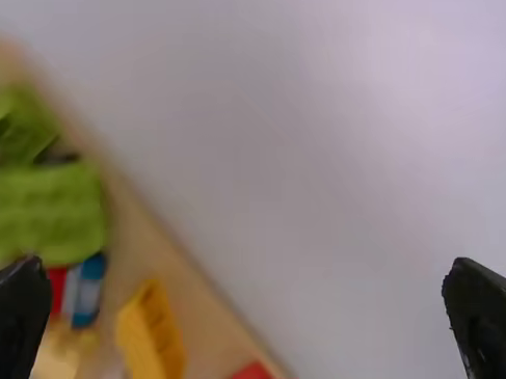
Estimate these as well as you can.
In a left-right flipped copy of this picture, which side would the green block seen at 30,211 be on relative to the yellow block seen at 150,332, right or left? right
Which side edge of the image does the green block seen at 30,211 fail to be nearer to than the yellow block seen at 150,332, right or left? right
